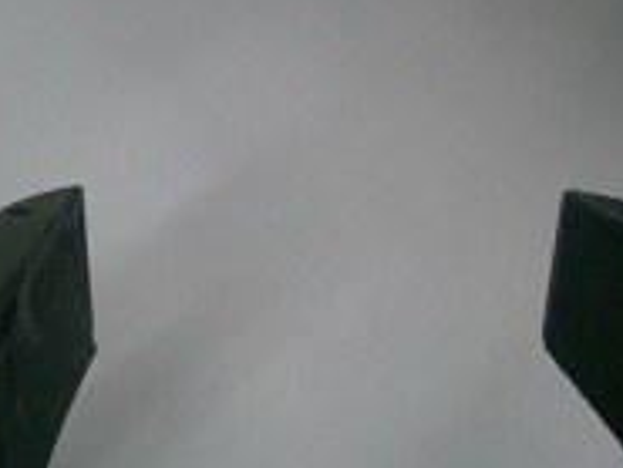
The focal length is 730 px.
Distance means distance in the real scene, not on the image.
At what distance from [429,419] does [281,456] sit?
3.7 centimetres

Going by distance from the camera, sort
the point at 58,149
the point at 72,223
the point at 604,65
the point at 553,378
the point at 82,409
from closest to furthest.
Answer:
1. the point at 72,223
2. the point at 82,409
3. the point at 58,149
4. the point at 553,378
5. the point at 604,65

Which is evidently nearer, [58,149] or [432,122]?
[58,149]

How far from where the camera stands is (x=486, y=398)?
0.576 ft

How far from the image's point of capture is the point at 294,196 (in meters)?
0.180

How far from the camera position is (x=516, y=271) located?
19.6 cm

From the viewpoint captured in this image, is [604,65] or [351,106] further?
[604,65]

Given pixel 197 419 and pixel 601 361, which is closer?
pixel 601 361

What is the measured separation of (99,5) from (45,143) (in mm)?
45

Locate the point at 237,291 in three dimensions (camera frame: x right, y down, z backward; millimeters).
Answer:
(-17, 13, -163)

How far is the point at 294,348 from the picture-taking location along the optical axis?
0.162 metres

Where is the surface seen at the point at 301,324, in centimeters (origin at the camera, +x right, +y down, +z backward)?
(-0.3, 2.0, -16.5)

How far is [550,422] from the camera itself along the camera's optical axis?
0.589ft

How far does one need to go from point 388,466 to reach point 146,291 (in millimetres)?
64

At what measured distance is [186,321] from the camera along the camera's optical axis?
155 millimetres

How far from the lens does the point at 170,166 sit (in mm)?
171

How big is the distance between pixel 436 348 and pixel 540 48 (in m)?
0.117

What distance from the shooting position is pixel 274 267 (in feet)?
0.556

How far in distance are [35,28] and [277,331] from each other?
0.095 meters

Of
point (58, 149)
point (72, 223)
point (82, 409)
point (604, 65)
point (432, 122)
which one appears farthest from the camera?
point (604, 65)

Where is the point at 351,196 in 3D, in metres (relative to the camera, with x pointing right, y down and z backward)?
(0.010, -0.009, -0.187)

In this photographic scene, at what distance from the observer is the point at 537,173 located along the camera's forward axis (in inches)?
8.50

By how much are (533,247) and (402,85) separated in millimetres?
58
